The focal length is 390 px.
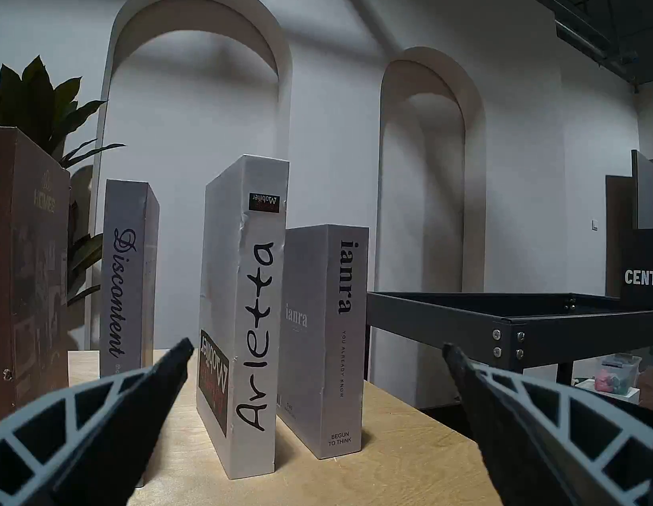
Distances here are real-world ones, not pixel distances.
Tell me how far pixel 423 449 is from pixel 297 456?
5.07 inches

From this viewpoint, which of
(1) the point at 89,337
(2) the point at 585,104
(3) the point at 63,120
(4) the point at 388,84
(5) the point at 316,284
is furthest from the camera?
(2) the point at 585,104

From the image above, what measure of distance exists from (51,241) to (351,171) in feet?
5.44

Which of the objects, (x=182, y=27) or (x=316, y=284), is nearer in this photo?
(x=316, y=284)

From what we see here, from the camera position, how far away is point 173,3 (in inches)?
67.39

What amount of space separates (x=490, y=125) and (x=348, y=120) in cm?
102.6

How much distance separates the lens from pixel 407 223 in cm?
229.8

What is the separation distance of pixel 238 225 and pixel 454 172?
2378 millimetres

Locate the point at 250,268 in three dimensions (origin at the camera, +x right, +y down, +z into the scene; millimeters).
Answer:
(-62, 12, 313)

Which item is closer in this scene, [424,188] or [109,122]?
[109,122]

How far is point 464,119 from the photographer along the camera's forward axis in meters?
2.48

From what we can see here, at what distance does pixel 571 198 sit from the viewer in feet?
10.07

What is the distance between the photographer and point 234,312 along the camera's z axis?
31.1 centimetres

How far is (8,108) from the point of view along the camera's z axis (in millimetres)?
1024

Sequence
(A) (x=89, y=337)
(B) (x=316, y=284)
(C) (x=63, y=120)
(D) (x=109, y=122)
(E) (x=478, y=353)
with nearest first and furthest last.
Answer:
(B) (x=316, y=284) < (E) (x=478, y=353) < (C) (x=63, y=120) < (A) (x=89, y=337) < (D) (x=109, y=122)

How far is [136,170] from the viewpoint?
1655 mm

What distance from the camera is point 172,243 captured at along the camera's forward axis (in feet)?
5.63

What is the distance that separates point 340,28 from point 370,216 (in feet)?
3.16

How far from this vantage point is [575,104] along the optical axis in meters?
3.15

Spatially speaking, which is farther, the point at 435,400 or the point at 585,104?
the point at 585,104

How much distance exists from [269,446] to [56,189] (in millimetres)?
318

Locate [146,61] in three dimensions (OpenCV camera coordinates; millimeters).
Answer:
(-820, -875, 1666)

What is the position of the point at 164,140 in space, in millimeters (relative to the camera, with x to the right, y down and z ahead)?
(-734, -511, 1704)
